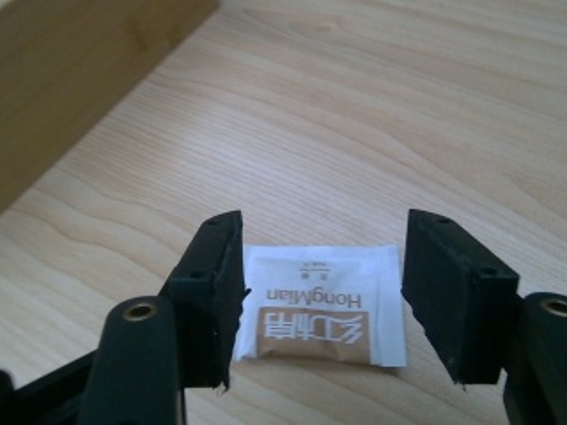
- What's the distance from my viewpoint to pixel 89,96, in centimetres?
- Roughly 21.8 centimetres.
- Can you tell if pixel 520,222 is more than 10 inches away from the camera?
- No.
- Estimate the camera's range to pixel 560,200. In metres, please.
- Approximately 0.169 metres.
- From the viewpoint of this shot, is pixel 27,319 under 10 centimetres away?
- No.
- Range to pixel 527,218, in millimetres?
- Pixel 527,218 sits about 167 millimetres away.
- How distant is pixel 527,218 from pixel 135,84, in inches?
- Roughly 9.0 inches in a straight line.
